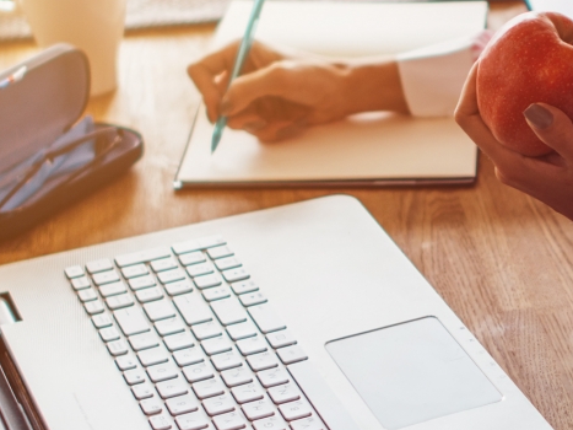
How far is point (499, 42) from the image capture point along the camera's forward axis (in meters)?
0.89

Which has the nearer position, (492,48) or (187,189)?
(492,48)

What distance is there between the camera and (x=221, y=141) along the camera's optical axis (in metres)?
1.13

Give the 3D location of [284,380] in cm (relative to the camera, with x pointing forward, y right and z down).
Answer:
(82, 0, 10)

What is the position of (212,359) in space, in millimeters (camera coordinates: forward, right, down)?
(848, -46, 92)

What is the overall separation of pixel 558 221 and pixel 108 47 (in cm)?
46

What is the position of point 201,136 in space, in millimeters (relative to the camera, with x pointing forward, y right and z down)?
(1132, -71, -66)

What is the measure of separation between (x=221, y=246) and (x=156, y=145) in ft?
0.67

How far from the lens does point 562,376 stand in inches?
32.7

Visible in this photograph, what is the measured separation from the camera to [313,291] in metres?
0.91

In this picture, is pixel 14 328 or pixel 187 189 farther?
pixel 187 189

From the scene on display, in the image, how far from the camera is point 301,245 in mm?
968

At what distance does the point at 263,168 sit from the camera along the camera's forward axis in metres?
1.08

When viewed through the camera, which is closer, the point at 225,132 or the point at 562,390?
the point at 562,390

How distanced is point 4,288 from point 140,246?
0.10 metres

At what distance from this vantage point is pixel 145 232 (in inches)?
40.2

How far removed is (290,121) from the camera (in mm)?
1125

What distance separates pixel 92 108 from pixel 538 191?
1.60 feet

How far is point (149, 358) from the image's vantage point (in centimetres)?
85

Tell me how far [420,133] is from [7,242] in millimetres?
351

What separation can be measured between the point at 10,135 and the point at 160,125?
0.16 m
